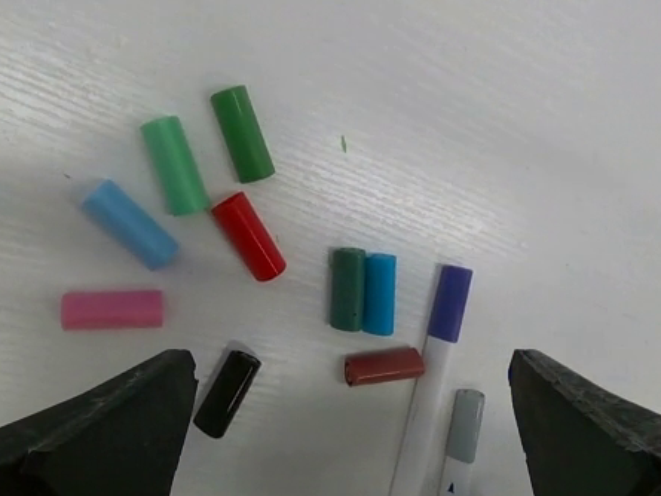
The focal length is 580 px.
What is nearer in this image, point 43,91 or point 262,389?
point 43,91

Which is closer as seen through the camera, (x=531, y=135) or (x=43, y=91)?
(x=43, y=91)

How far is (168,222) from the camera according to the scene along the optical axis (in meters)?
0.197

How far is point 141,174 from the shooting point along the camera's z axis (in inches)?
7.58

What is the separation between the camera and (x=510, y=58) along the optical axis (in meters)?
0.232

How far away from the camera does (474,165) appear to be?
0.233 m

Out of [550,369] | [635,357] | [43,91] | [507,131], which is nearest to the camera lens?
[550,369]

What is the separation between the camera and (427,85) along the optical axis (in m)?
0.221

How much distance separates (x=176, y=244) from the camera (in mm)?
196

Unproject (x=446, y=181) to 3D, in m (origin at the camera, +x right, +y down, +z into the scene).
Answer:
(0.046, -0.026, 0.230)

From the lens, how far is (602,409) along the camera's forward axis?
0.094m

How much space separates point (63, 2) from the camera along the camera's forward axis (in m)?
0.180

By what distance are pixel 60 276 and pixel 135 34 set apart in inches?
3.08

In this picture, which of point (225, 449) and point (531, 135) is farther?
point (531, 135)

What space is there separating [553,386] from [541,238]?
149mm

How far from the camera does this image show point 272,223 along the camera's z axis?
0.209 meters

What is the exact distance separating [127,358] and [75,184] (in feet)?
0.192

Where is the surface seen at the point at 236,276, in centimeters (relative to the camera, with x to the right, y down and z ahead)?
(-3.3, 1.0, 20.7)

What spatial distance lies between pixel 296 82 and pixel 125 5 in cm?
5.6

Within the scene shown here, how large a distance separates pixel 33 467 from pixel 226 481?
0.146 metres

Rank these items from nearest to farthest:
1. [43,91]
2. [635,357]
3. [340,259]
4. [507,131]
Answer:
[43,91] < [340,259] < [507,131] < [635,357]

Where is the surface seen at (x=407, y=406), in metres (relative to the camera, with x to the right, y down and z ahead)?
(0.033, 0.067, 0.238)

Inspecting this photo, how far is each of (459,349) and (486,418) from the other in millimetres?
38
